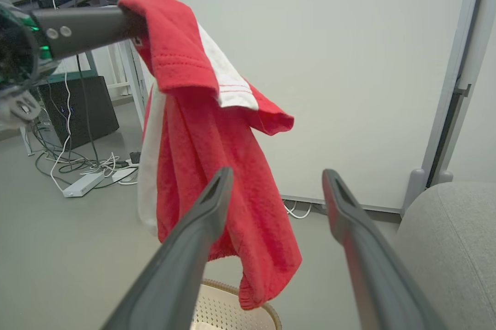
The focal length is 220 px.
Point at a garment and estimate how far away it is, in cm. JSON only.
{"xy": [206, 107], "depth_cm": 13.6}
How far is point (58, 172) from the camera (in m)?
1.273
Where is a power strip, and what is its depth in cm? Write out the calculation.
Location: (80, 188)
Opposite edges: (67, 197), (102, 172)
Span in the image = sqrt((102 - 67)^2 + (197 - 172)^2) = 43 px
True span: about 20.4 cm
Distance from the camera = focal length * true span / span in the image = 220 * 20.4 / 43 = 104.4 cm
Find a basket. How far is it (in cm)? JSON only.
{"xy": [218, 312], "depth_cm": 47.0}
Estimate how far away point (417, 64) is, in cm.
57.3
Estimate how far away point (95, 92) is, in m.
1.767
